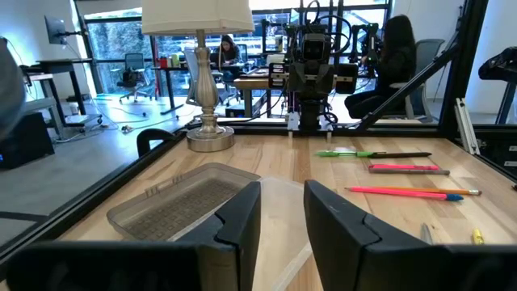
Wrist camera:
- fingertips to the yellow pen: 14.5 in.
